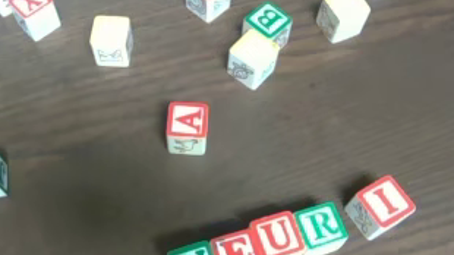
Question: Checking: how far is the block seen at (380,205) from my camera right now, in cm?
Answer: 32.5 cm

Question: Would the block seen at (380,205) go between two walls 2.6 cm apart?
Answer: no

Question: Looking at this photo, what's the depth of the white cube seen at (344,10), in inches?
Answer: 15.4 in

